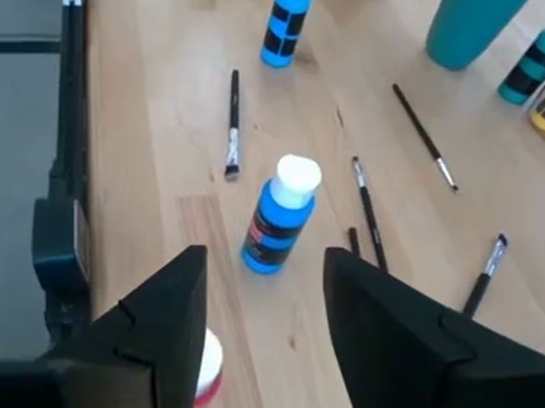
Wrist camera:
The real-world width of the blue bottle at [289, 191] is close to 3.1 cm.
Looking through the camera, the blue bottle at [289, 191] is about 27.3 cm away.
